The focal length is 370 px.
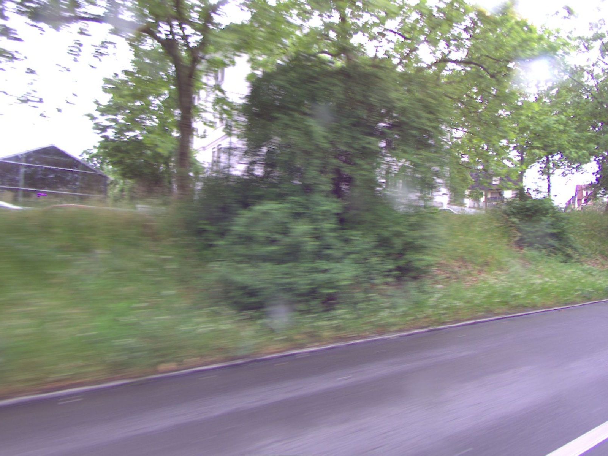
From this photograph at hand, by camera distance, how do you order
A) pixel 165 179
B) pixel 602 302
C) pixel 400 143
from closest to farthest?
1. pixel 400 143
2. pixel 602 302
3. pixel 165 179

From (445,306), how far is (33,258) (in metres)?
7.68

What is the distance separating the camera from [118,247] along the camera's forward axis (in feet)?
23.8

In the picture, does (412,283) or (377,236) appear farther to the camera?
(377,236)

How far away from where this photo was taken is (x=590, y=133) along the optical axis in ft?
71.0

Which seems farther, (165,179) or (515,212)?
(165,179)

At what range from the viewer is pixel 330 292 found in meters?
6.90

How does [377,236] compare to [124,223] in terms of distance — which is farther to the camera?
[377,236]

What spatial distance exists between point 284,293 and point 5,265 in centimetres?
435

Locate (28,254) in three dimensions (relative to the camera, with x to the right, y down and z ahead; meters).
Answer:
(-4.50, 0.41, 5.92)

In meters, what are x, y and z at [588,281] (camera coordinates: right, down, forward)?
(8.43, 1.52, 11.52)

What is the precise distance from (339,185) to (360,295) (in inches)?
140

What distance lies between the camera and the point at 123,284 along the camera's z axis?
5991mm

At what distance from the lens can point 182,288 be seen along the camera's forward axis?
21.9 ft

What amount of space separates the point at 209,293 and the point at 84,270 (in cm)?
218

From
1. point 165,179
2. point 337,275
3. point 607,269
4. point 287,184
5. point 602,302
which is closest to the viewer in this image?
point 337,275

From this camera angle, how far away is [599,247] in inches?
730

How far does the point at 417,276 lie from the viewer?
8.66 m

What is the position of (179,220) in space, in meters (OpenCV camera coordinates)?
(-2.95, -0.17, 8.73)

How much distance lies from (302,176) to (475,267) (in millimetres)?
7343

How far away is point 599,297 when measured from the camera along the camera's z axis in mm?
10957

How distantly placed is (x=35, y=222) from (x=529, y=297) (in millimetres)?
11105

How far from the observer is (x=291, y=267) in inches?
277
